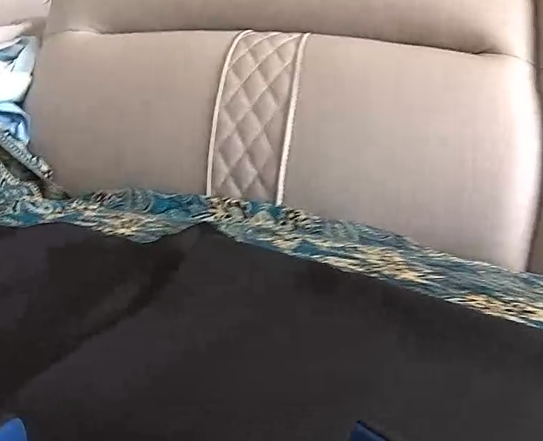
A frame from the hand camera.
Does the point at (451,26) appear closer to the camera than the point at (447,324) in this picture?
No
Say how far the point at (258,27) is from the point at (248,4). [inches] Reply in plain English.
Best guess: 1.4 in.
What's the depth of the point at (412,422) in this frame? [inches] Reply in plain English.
7.3 in from the camera.
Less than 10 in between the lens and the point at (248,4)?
No
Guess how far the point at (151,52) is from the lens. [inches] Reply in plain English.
Approximately 25.6 in.
